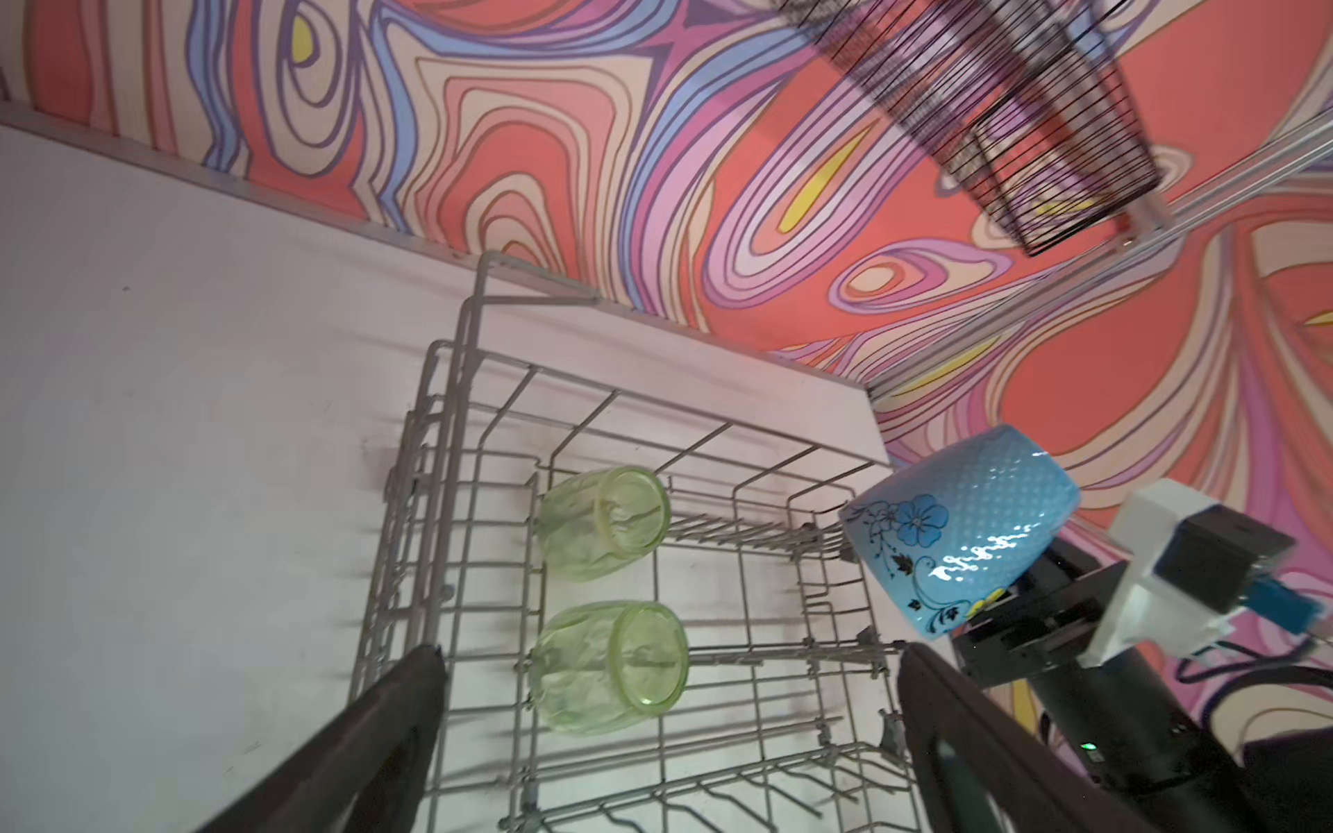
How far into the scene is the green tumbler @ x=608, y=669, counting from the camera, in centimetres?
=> Somewhere near 28.1 centimetres.
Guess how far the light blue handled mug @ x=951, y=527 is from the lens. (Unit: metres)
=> The light blue handled mug @ x=951, y=527 sits about 0.240 metres away.
